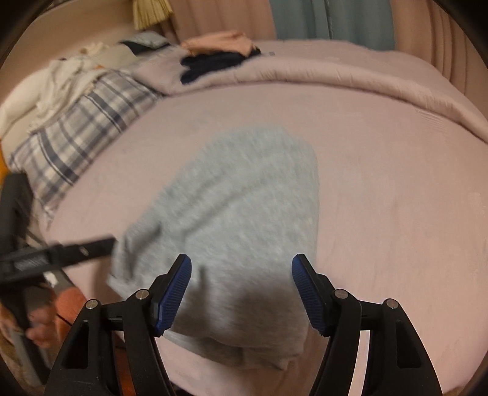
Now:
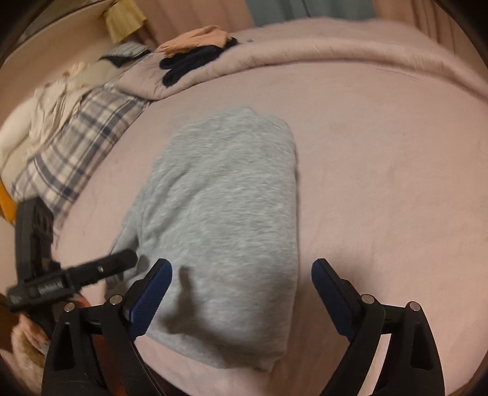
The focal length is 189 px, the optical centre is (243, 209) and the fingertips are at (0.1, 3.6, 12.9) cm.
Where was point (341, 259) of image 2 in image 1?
[348, 276]
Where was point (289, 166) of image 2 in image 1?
[315, 190]
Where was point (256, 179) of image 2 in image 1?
[290, 195]
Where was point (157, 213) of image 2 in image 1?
[188, 214]
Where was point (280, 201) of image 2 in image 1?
[309, 217]
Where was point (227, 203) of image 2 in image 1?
[263, 214]
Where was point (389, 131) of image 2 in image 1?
[396, 167]
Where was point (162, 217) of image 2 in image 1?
[194, 219]
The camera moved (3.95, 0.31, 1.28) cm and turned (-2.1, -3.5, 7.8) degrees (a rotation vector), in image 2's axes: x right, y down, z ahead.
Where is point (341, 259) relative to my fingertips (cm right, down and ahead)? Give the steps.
In image 1: (348, 276)
Lens distortion: too large to triangulate
Estimated depth ≈ 13.8 cm
Right of the camera ≈ 8.1 cm
Down from the camera ≈ 4.2 cm
Offset = (right, down, depth) - fingertips = (8.1, 4.2, 13.8) - (0.1, 3.6, 12.9) = (8.0, 0.6, 0.9) cm
Between the fingers? no
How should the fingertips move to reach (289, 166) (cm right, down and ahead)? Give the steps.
In image 1: (315, 190)
Lens distortion: too large to triangulate
Estimated depth ≈ 17.0 cm
Right of the camera ≈ 4.3 cm
Down from the camera ≈ -4.1 cm
Offset = (right, down, depth) - fingertips = (4.3, -4.1, 17.0) - (0.1, 3.6, 12.9) = (4.2, -7.7, 4.1) cm
Between the fingers? no
